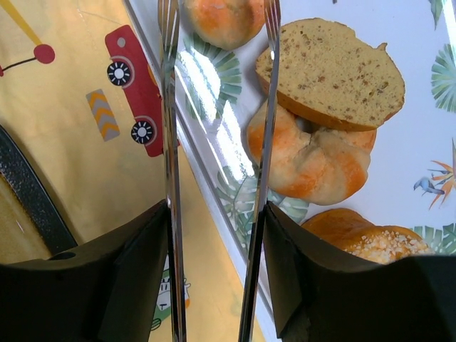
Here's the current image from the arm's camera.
How is the ridged orange pastry positioned relative to the camera? Give its x, y, z in centimetres, where the axes are x forward, y left, z up.

21.8, -6.7, 1.1

Along the camera axes (x forward, y left, z up), how far is the sugar-topped roll from the camera in each direction? Give signed values in centimetres.

20.7, -10.7, -4.8

Give the 3D coordinates of the cut pale-faced slice relative to the camera origin, in centimetres, with the axis convention x forward, y left, z up.

21.0, -8.2, 7.9

